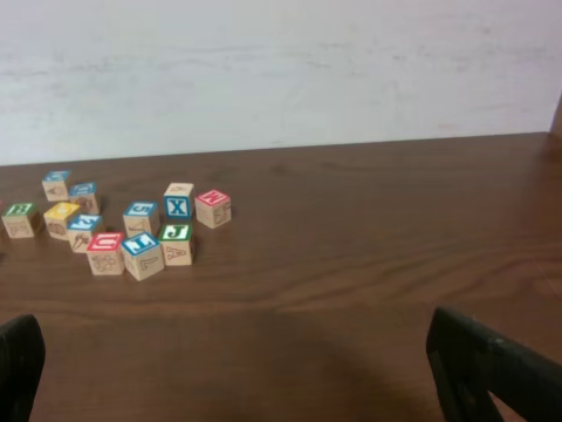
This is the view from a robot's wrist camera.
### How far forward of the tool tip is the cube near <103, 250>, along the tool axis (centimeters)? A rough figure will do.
I'd say 24 centimeters.

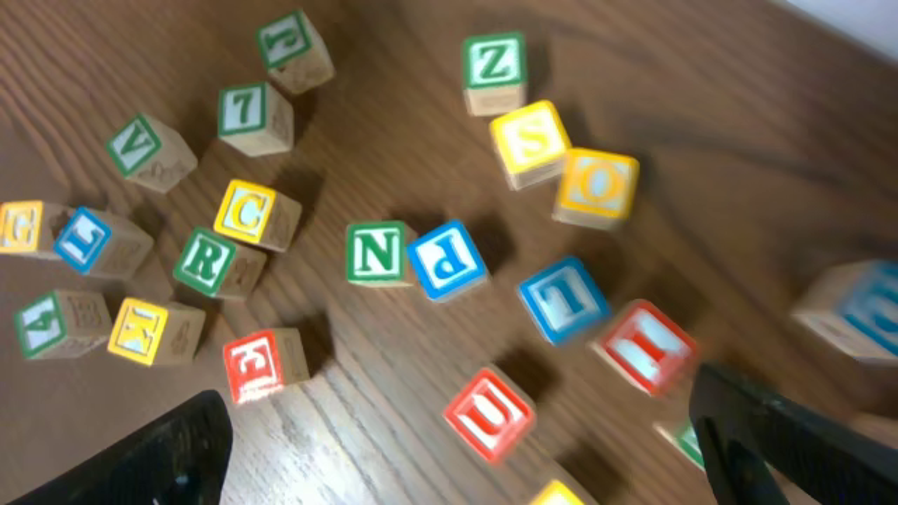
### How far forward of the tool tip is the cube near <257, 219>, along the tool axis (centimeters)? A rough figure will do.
I'd say 15 centimeters.

